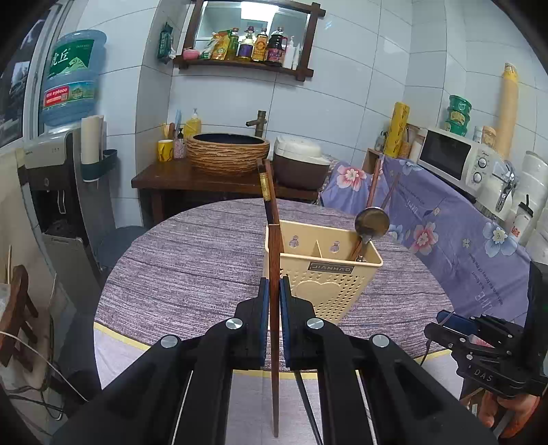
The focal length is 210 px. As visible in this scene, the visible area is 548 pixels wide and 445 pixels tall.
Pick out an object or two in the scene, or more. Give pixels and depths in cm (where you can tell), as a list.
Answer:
- woven basin [228,154]: 75.5 cm
- metal spoon [372,223]: 24.3 cm
- brown chopstick [274,260]
- cream perforated utensil holder [337,281]: 23.7 cm
- water dispenser [58,164]

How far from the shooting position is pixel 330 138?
1193 millimetres

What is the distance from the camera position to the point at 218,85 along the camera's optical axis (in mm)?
929

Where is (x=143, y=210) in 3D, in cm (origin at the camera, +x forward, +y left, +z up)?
(85.4, 62.2, 9.4)

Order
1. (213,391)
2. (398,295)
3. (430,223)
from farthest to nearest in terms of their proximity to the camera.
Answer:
1. (430,223)
2. (398,295)
3. (213,391)

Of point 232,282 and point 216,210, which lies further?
point 216,210

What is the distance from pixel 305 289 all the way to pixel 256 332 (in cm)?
17.8

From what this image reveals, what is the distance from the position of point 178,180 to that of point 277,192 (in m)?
0.398

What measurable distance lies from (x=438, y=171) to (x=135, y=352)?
1.256 metres

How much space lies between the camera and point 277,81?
966 millimetres

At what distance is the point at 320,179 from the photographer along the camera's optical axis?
831mm

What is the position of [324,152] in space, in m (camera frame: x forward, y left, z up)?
(1.240, -0.314, 0.488)

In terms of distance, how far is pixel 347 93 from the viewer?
1038 mm

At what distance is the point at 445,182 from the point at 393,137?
0.432 m

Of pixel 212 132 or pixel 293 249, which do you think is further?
pixel 212 132

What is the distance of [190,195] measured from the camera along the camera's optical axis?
1.112 metres

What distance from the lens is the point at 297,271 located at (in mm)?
227

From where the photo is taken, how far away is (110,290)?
276 millimetres
